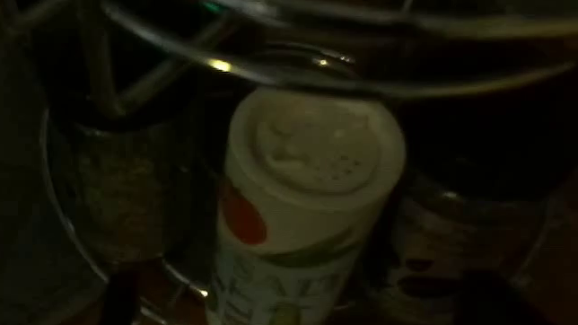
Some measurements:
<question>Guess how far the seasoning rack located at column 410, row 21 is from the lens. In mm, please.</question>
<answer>95 mm</answer>
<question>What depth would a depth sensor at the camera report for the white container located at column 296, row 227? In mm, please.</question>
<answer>146 mm</answer>
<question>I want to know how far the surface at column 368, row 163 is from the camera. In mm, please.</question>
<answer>148 mm</answer>
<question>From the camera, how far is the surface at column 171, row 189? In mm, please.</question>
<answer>190 mm</answer>
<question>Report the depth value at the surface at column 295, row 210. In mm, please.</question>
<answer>142 mm</answer>
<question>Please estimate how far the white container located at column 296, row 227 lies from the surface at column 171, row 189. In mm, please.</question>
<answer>57 mm</answer>
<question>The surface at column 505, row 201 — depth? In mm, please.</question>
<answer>169 mm</answer>
